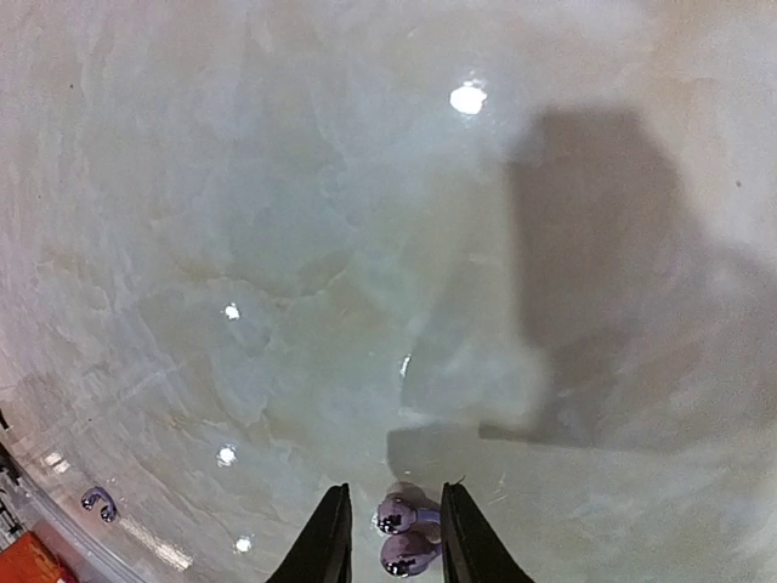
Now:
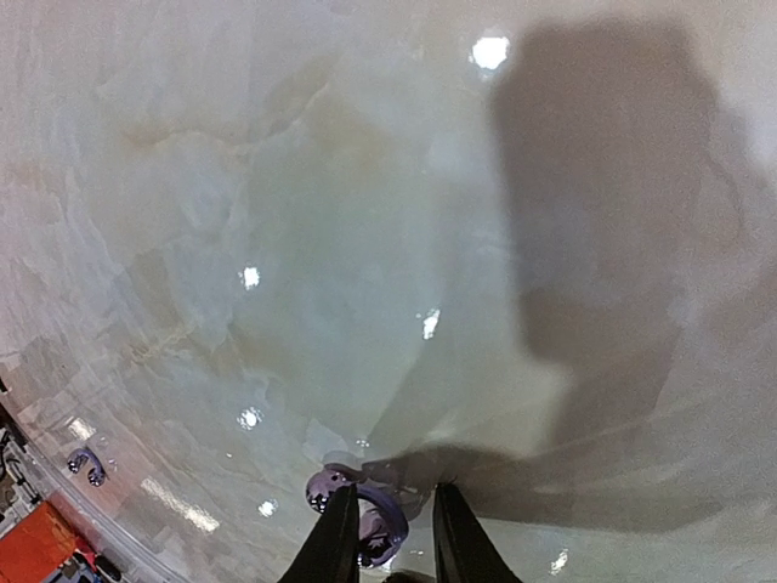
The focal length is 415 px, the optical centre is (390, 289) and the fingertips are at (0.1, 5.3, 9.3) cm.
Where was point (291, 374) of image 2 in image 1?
[311, 446]
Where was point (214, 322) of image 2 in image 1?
[250, 407]
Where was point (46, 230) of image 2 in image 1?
[89, 312]
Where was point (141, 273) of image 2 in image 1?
[188, 366]
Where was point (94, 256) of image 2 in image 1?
[140, 344]
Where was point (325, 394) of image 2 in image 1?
[334, 459]
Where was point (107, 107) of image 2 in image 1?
[160, 238]
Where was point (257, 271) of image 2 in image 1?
[290, 378]
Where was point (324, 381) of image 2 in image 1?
[334, 451]
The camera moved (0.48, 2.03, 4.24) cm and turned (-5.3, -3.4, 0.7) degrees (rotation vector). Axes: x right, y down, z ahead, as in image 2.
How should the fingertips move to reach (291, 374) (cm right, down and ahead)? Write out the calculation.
Match in image 1: (311, 446)
Lens distortion: too large to triangulate
Depth ≈ 9.5 cm
Right of the camera = (x − centre x) × depth / focal length = (291 − 390) × 9.5 / 415 = -2.3 cm
Down from the camera = (y − centre y) × depth / focal length = (374 − 289) × 9.5 / 415 = 1.9 cm
From the fingertips = (right, down, depth) − fingertips = (-2.3, 1.9, 9.5) − (0.1, 5.3, 9.3) = (-2.4, -3.4, 0.2) cm
Would closing now pinch that exact spot? no
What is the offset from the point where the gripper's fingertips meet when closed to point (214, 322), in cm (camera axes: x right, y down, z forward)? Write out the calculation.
Match in image 1: (250, 407)
Lens distortion: small
Without the rotation = (250, 407) rotated by (5.3, 3.4, -0.7) degrees = (281, 366)
Parallax in x = 281 − 214 = 67 px
Pixels from centre = 281 − 390 = -109 px
Depth = (focal length × move right − pixels from centre × move ahead) / parallax = (415 × 0.48 − (-109) × 4.24) / 67 = (199.2 − (-462.16)) / 67 = 661.36 / 67 = 9.9 cm
Right of the camera ≈ -4.5 cm
Down from the camera ≈ 0.8 cm
From the fingertips = (right, down, depth) − fingertips = (-4.5, 0.8, 9.9) − (0.1, 5.3, 9.3) = (-4.6, -4.5, 0.6) cm
Would closing now pinch that exact spot? no
